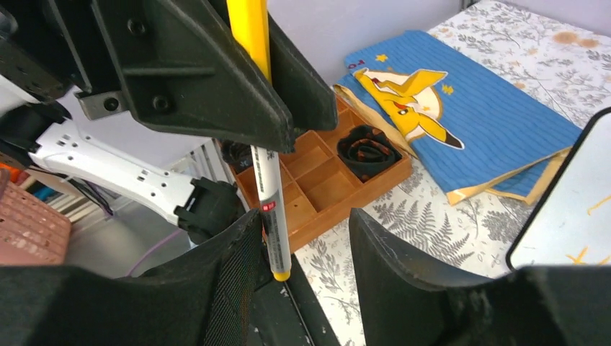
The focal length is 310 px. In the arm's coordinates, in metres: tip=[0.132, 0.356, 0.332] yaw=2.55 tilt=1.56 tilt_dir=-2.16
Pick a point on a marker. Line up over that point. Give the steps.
Marker: at (245, 27)
Spot straight below the gripper: (306, 214)
Gap right in the picture: about 0.009 m (measured in the arm's xy plane; from this camera angle, the point appears left of the landing spot)
Gap up in the picture: about 0.012 m
Picture right, in the arm's axes = (cos(yaw), sin(yaw)) = (cos(2.55), sin(2.55)) = (-0.830, 0.558)
Picture up, in the arm's axes = (-sin(yaw), cos(yaw)) = (-0.558, -0.830)
Move = gap right * picture right + gap up * picture up = 0.009 * (-0.830, 0.558) + 0.012 * (-0.558, -0.830) = (-0.014, -0.005) m
New position = tip + move = (0.132, 0.356) + (-0.014, -0.005) = (0.118, 0.351) m
Length of the move = sqrt((-0.014)^2 + (-0.005)^2) = 0.015 m
Lined up to begin with (within 0.02 m)? 0.015 < 0.02, so yes
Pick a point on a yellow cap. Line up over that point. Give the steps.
Yellow cap: at (281, 277)
Spot straight below the gripper: (306, 214)
Gap right in the picture: about -0.021 m
Gap up in the picture: about -0.020 m
Picture right, in the arm's axes = (cos(yaw), sin(yaw)) = (cos(2.55), sin(2.55)) = (-0.830, 0.558)
Picture up, in the arm's axes = (-sin(yaw), cos(yaw)) = (-0.558, -0.830)
Move = gap right * picture right + gap up * picture up = -0.021 * (-0.830, 0.558) + (-0.020) * (-0.558, -0.830) = (0.029, 0.005) m
New position = tip + move = (0.132, 0.356) + (0.029, 0.005) = (0.161, 0.361) m
Length of the move = sqrt(0.029^2 + 0.005^2) = 0.029 m
Lined up to begin with (within 0.02 m)? 0.029 >= 0.02, so no
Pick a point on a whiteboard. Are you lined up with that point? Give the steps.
Whiteboard: at (565, 236)
Spot straight below the gripper: (306, 214)
Gap right in the picture: about 0.210 m
Gap up in the picture: about 0.078 m (measured in the arm's xy plane; from this camera angle, the point appears below the landing spot)
Picture right, in the arm's axes = (cos(yaw), sin(yaw)) = (cos(2.55), sin(2.55)) = (-0.830, 0.558)
Picture up, in the arm's axes = (-sin(yaw), cos(yaw)) = (-0.558, -0.830)
Move = gap right * picture right + gap up * picture up = 0.210 * (-0.830, 0.558) + 0.078 * (-0.558, -0.830) = (-0.218, 0.052) m
New position = tip + move = (0.132, 0.356) + (-0.218, 0.052) = (-0.086, 0.408) m
Length of the move = sqrt((-0.218)^2 + 0.052^2) = 0.224 m
Lined up (within 0.02 m)? 0.224 >= 0.02, so no
